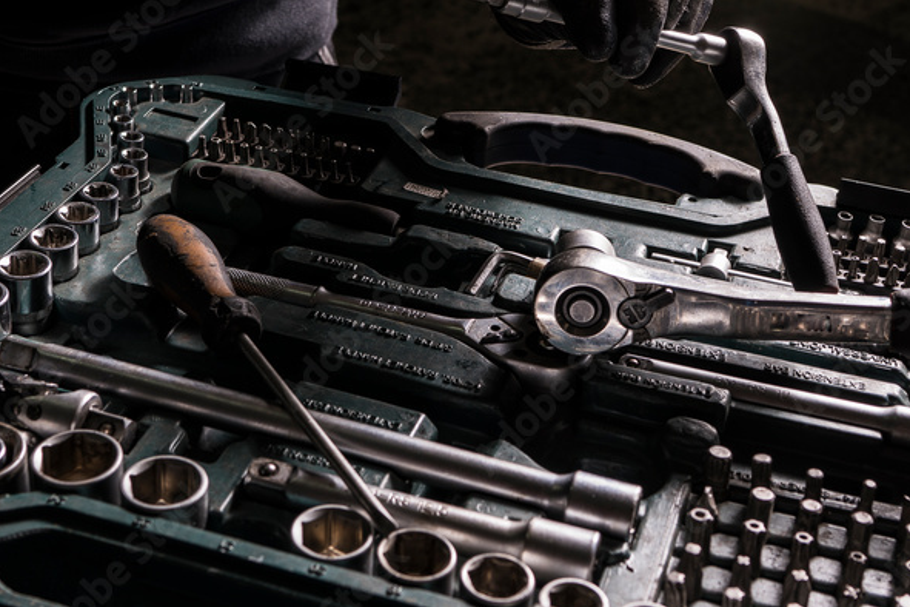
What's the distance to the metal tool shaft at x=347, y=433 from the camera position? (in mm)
Approximately 832 millimetres.
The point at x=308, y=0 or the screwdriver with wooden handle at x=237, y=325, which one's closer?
The screwdriver with wooden handle at x=237, y=325.
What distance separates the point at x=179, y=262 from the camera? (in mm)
Approximately 894 millimetres.
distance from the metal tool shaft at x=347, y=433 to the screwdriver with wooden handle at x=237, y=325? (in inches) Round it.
Approximately 3 inches.
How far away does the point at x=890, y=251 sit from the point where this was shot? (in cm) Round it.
Approximately 96 centimetres.
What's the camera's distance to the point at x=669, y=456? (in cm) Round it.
Approximately 85 centimetres.
